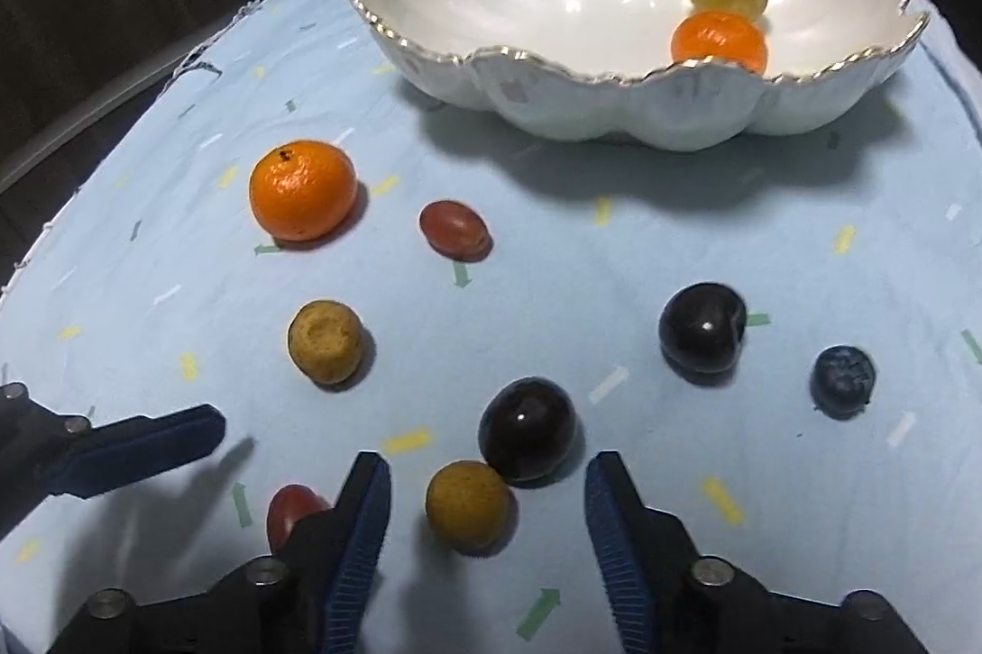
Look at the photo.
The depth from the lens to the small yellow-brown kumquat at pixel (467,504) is 13.2 cm.
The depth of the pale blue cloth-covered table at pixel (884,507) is 12.1 cm.
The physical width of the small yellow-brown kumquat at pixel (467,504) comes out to 2.4 cm.
